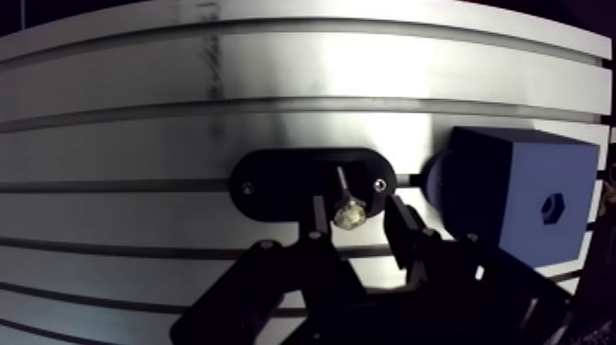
1. What's the z-distance of the black oval holder located at (274, 183) from the camera?
21.2 cm
2. What's the z-distance of the spot at pixel (318, 64) from the camera?
20.6 cm
3. Looking at this photo, what's the depth of the spot at pixel (412, 88)?
21.0 cm
4. depth from camera for the spot at pixel (486, 113)
22.0 cm
